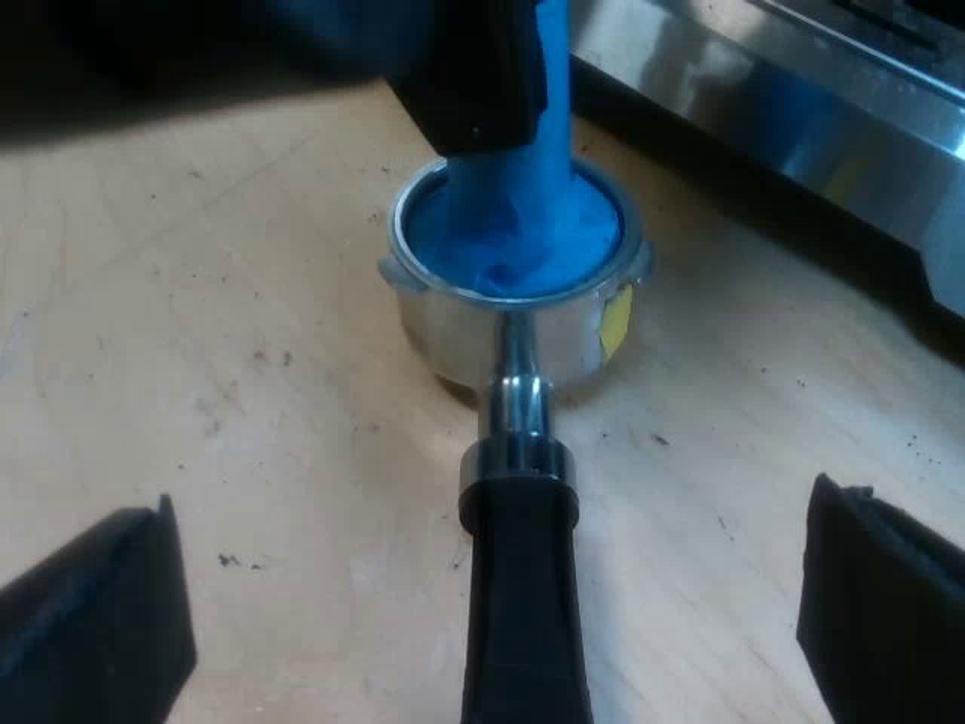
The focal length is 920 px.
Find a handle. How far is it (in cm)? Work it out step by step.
Position in the image: (523, 659)
Opposite edges: (471, 600), (577, 600)
Apparent span = 577 - 471 = 106 px
True span ≈ 2.0 cm
Distance = focal length · true span / apparent span = 920 · 2.0 / 106 = 17.4 cm
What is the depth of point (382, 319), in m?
0.25
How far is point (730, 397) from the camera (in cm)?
23.4
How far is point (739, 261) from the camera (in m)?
0.26
